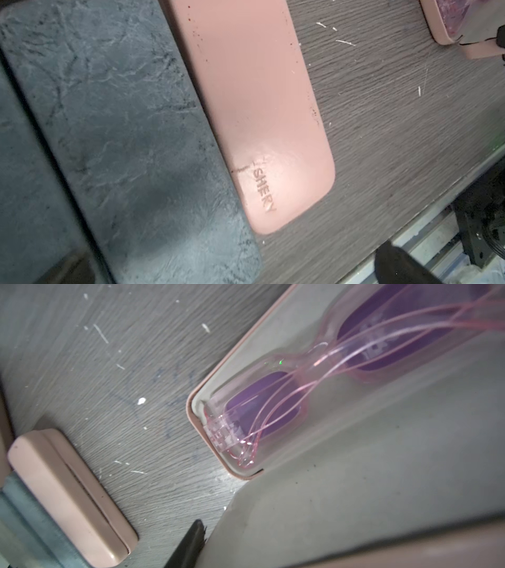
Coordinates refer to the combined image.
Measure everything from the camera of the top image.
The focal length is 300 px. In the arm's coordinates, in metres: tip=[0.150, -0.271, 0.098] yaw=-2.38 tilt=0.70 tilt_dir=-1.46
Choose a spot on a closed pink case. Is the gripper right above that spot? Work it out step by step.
Closed pink case: at (239, 70)
Spot straight below the gripper: (181, 222)
Error right in the picture ≈ 0.031 m
Error up in the picture ≈ 0.067 m
Picture right, in the arm's axes = (cos(yaw), sin(yaw)) = (cos(-2.38), sin(-2.38)) = (-0.724, -0.690)
Picture up, in the arm's axes = (-sin(yaw), cos(yaw)) = (0.690, -0.724)
Move = error right × picture right + error up × picture up = 0.031 × (-0.724, -0.690) + 0.067 × (0.690, -0.724) = (0.024, -0.070) m
Goal = tip + move = (0.150, -0.271) + (0.024, -0.070) = (0.174, -0.341) m
Length of the move = √(0.024² + (-0.070)²) = 0.074 m
Lined up (within 0.02 m)? 0.074 ≥ 0.02, so no
